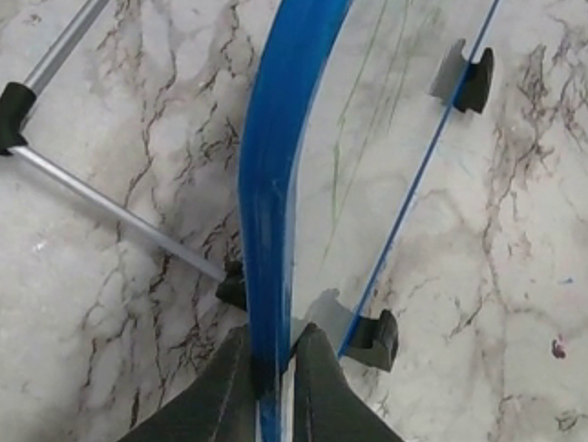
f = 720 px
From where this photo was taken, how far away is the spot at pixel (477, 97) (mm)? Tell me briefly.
I'd say 349 mm.
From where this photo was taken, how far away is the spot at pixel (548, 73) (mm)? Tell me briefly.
I'd say 390 mm.
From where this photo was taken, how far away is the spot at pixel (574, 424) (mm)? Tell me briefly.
I'd say 326 mm.
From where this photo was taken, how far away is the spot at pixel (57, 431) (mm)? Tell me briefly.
I'd say 235 mm.
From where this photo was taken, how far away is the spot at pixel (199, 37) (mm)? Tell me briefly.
I'd say 304 mm.
